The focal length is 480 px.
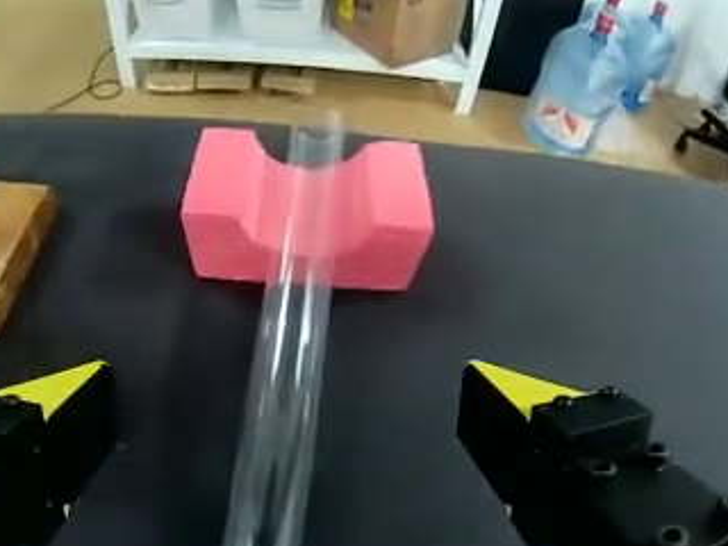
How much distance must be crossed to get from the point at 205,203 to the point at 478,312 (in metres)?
0.109

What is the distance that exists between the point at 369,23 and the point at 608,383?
1337mm

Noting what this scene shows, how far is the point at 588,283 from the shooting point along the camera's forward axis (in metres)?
0.201

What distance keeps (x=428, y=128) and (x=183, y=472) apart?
4.710ft

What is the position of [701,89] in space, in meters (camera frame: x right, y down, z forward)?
(1.776, -0.833, 1.890)

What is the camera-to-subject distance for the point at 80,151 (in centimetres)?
19.8

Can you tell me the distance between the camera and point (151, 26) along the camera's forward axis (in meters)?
1.230

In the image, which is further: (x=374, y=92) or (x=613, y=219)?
(x=374, y=92)

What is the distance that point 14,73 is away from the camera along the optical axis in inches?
54.52

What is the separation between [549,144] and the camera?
4.716ft

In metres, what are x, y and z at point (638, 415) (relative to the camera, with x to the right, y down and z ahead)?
(0.049, 0.027, 0.074)

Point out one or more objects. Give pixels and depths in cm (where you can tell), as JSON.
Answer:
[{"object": "test tube", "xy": [271, 456]}, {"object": "pink block", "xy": [369, 219], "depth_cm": 15.5}]

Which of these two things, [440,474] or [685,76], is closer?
[440,474]

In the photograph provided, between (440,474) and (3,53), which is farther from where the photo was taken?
(3,53)

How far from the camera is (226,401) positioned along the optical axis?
0.149 metres

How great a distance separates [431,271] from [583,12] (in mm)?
1626

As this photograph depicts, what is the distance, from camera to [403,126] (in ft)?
4.703

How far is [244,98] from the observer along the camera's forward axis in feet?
4.655
